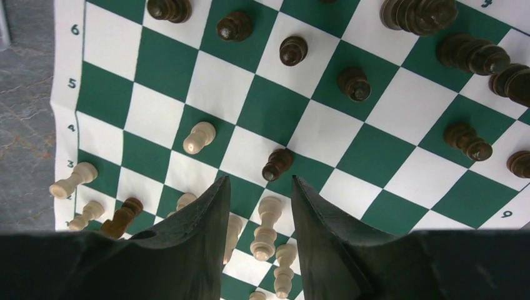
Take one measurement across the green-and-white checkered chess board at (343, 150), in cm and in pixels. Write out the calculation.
True span: about 32.5 cm
Endpoints: (57, 150), (519, 150)
Span in pixels = 519 - 57 = 462 px
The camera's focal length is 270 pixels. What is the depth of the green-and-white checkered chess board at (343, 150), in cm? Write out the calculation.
Depth = focal length * true span / span in pixels = 270 * 32.5 / 462 = 19.0 cm
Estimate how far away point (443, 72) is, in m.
0.148
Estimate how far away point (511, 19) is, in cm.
13.2
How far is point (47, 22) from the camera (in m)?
0.171
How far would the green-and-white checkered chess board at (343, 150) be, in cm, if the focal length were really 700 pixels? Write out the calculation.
Depth = focal length * true span / span in pixels = 700 * 32.5 / 462 = 49.2 cm
